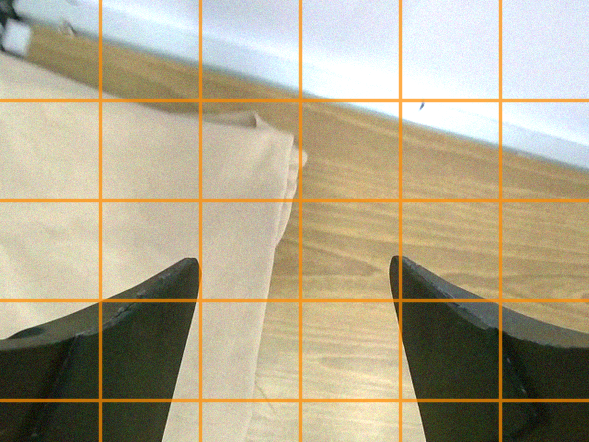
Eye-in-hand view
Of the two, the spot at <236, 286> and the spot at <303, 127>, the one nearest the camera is the spot at <236, 286>.
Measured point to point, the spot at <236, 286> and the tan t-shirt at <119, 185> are 9.7 cm apart.
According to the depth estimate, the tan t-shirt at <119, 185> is 23.1 cm from the camera.
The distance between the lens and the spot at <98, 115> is 23.1 cm.
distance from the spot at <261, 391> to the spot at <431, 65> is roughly 26.2 cm
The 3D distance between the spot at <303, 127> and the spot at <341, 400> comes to 20.4 cm.
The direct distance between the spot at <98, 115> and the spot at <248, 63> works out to 11.5 cm.
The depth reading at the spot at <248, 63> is 28.0 cm.
